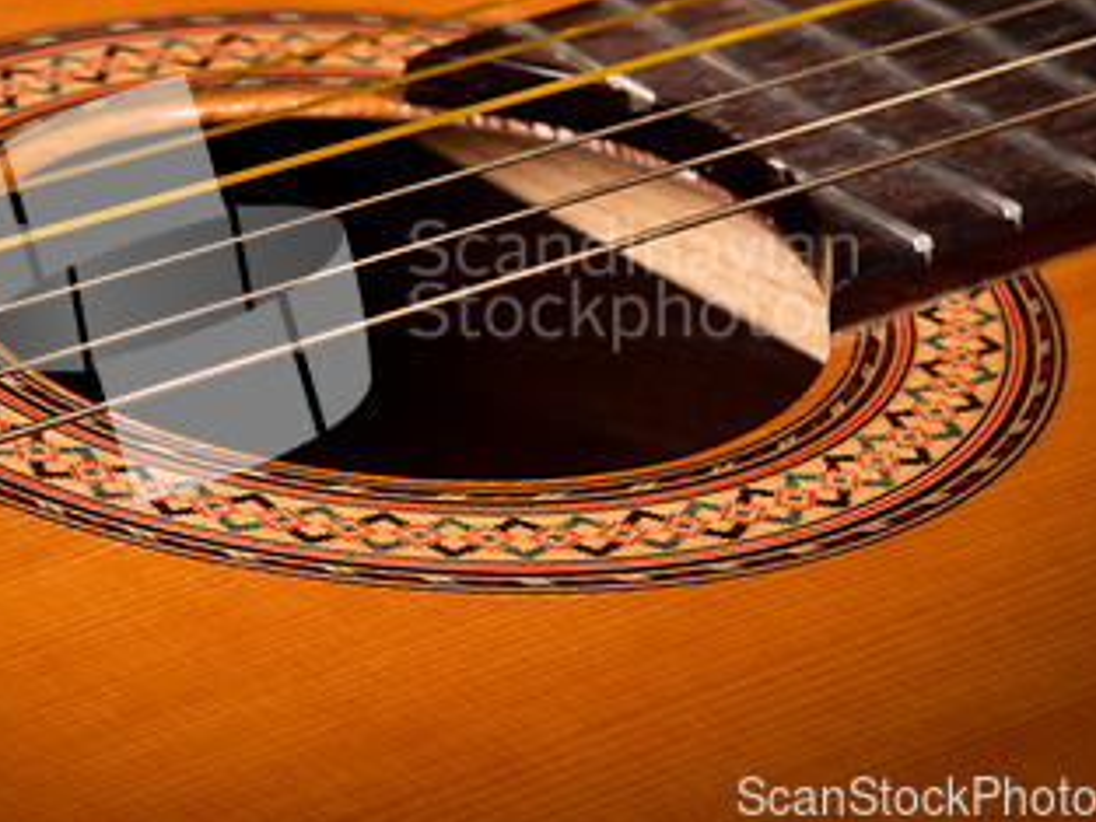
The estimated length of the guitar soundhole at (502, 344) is 85 mm.
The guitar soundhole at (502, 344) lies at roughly 328 mm from the camera.
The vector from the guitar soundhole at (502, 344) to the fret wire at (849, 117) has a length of 50 mm.
